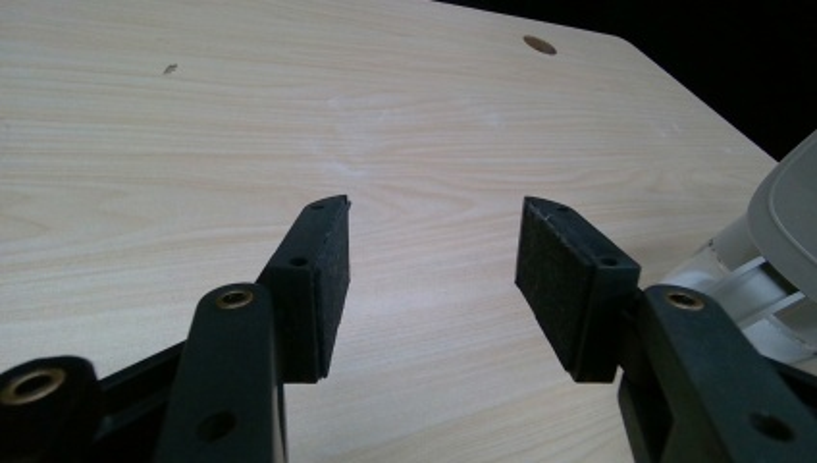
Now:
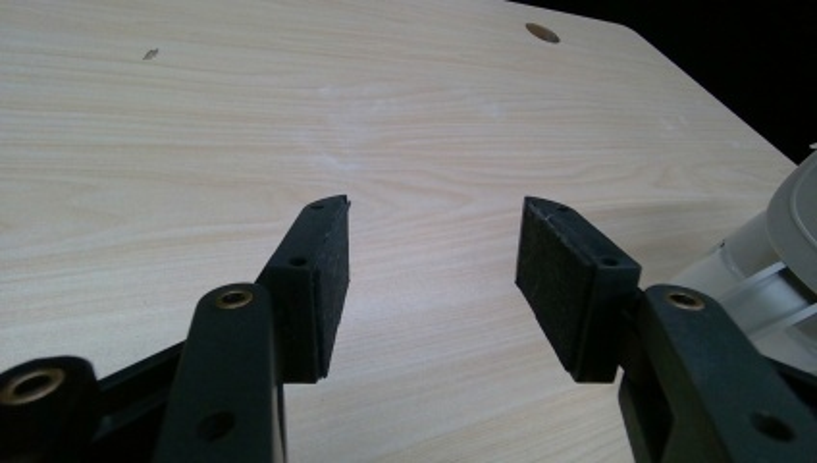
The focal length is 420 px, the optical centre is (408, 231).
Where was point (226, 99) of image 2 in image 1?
[241, 110]
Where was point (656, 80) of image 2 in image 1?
[650, 89]
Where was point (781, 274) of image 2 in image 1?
[762, 268]
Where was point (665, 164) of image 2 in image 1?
[660, 170]
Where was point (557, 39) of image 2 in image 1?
[554, 51]
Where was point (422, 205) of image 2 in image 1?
[428, 209]
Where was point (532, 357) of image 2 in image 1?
[533, 351]
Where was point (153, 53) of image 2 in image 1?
[172, 67]
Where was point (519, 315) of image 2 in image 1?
[520, 311]
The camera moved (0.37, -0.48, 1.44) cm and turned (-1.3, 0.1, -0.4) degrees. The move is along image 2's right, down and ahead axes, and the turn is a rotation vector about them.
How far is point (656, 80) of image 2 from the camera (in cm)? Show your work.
Same point in image 1: (650, 89)
Lens distortion: small
With the camera's turn undone = (650, 89) rotated by (1.3, -0.1, 0.4) degrees = (652, 80)
Disparity in x = 652 - 656 = -4 px, too small to triangulate
Depth: about 56.2 cm
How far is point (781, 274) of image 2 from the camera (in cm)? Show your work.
Same point in image 1: (762, 268)
Lens distortion: small
With the camera's turn undone = (762, 268) rotated by (1.3, -0.1, 0.4) degrees = (760, 261)
Disparity in x = 760 - 781 = -21 px
Pixels from centre = 760 - 408 = 352 px
Depth = (focal length * move right - pixels from centre * move ahead) / disparity = (420 * 0.37 - 352 * 1.44) / (-21) = (155.4 - 506.88) / (-21) = -351.48 / (-21) = 16.7 cm
